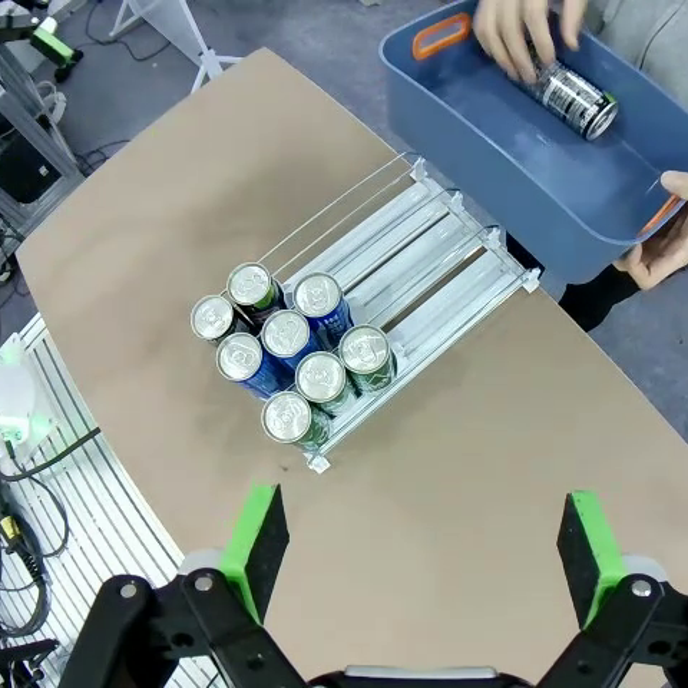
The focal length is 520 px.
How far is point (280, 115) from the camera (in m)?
0.76
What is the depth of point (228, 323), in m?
0.54
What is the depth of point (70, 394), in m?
0.78
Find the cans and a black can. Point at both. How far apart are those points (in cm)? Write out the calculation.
Cans: at (288, 360), depth ≈ 52.1 cm
Black can: at (574, 93), depth ≈ 45.5 cm
Difference in the image plane ≈ 39.5 cm
Depth difference = 52.1 − 45.5 = 6.6 cm
Distance = √(difference in the image plane² + depth difference²) = √(39.5² + 6.6²) = 40.0 cm
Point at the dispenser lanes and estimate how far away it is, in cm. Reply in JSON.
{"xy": [416, 244], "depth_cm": 69.0}
